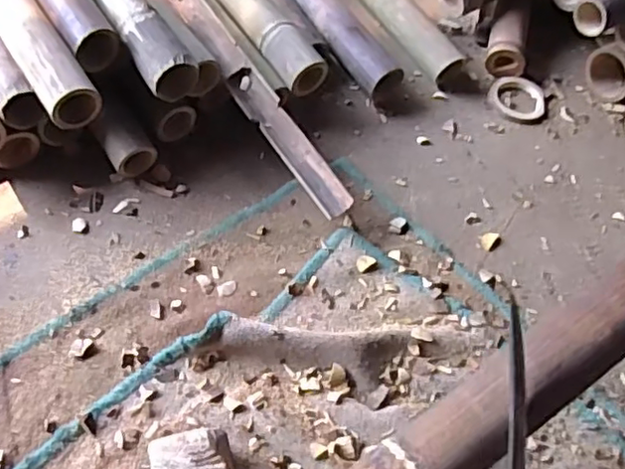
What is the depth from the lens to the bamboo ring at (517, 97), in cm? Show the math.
Edges: (487, 99), (546, 99)
Physical span across the line of sight ≈ 8.1 cm
Span in the image = 546 − 487 = 59 px
Focal length ≈ 630 px
Distance = focal length × physical span / span in the image = 630 × 8.1 / 59 = 86.5 cm
